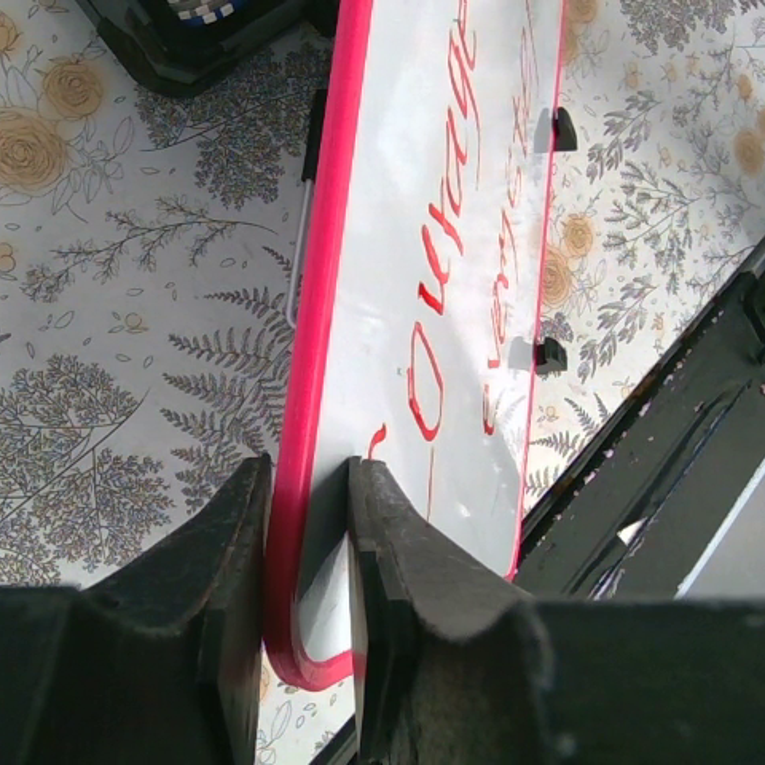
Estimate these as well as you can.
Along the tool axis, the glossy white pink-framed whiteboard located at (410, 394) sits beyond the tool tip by 0.034 m.
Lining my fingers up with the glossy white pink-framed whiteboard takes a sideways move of 0.024 m to the right.
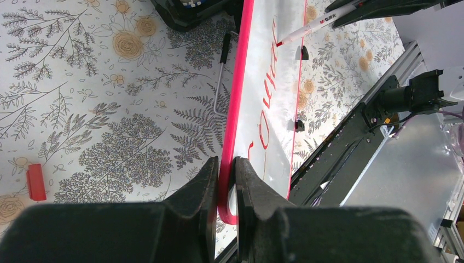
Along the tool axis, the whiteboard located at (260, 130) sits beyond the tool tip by 0.049 m.
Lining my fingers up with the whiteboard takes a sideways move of 0.025 m to the right.
